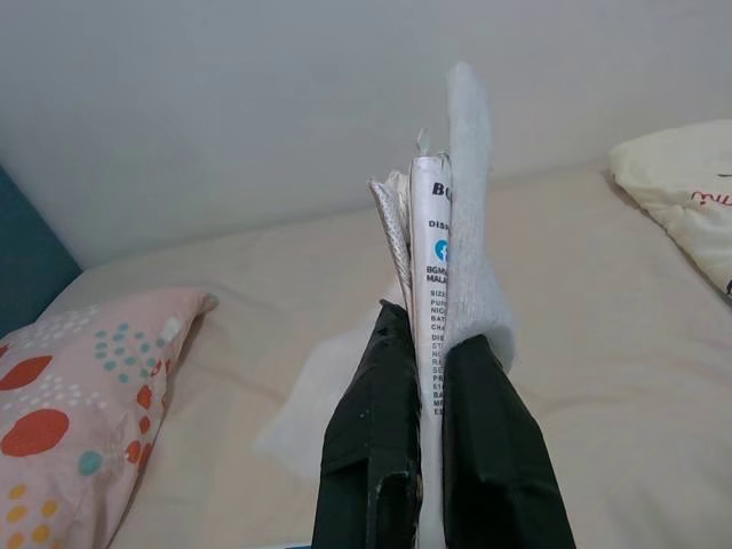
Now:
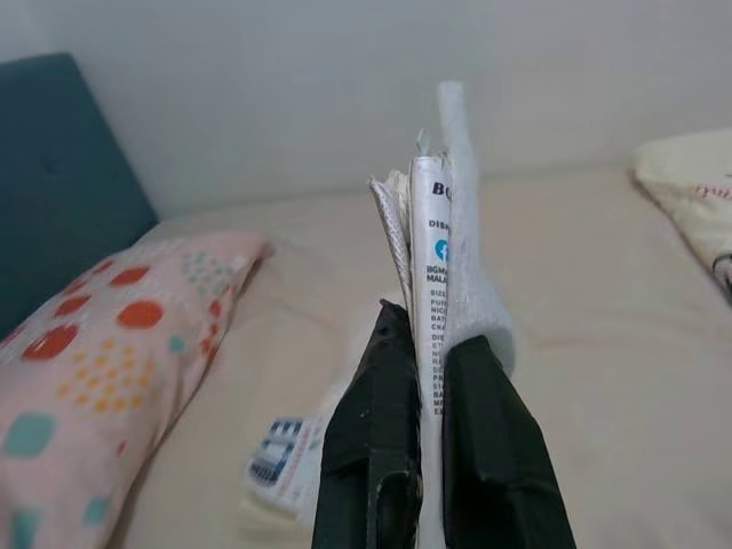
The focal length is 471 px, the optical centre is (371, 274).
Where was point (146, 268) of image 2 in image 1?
[47, 358]
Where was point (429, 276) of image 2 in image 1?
moved
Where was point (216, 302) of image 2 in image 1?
[145, 388]
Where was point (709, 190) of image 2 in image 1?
[706, 196]
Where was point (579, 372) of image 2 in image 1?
[599, 447]
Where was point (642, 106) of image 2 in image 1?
[613, 101]
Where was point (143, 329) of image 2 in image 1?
[41, 453]
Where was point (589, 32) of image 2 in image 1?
[551, 23]
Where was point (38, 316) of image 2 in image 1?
out of view
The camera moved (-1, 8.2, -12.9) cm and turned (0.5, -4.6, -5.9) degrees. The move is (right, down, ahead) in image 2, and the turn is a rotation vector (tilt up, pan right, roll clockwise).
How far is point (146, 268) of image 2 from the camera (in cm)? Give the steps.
In image 1: (47, 358)
Lens distortion: small
With the camera's turn undone = (47, 358) rotated by (-0.5, 4.6, 5.9) degrees = (93, 328)
Parallax in y = 328 - 268 = 60 px
Pixels from centre = 328 - 274 = 54 px
Depth = (focal length × move down - pixels from centre × move ahead) / parallax = (471 × 8.2 - 54 × (-12.9)) / 60 = (3862.2 - (-696.6)) / 60 = 4558.8 / 60 = 76.0 cm
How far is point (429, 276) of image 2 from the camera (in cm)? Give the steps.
In image 1: it moved, so can't triangulate
Depth by eye ≈ 9.4 cm
